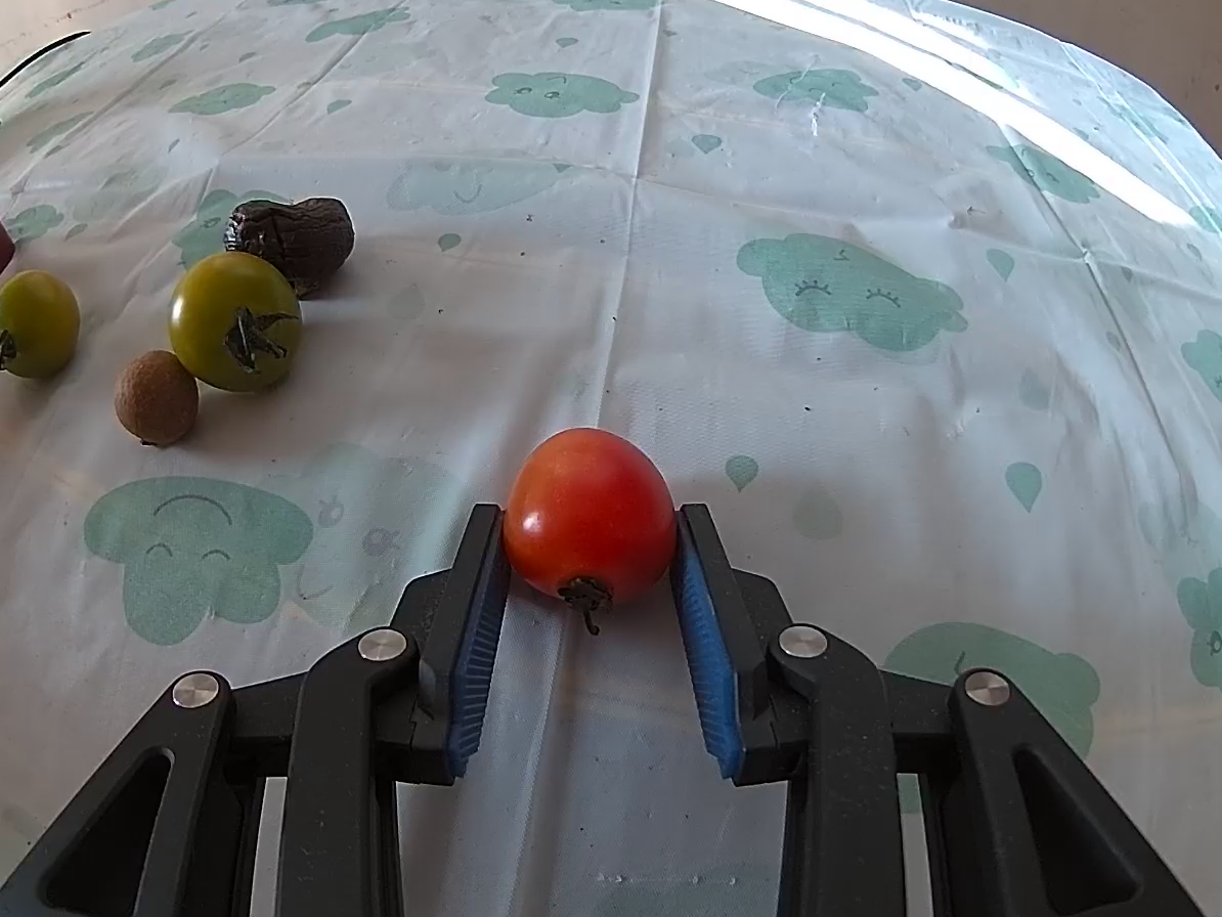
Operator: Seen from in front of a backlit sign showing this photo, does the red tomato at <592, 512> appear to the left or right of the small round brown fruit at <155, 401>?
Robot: Right.
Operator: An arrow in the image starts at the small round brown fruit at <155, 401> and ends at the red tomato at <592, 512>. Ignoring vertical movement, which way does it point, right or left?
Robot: Right.
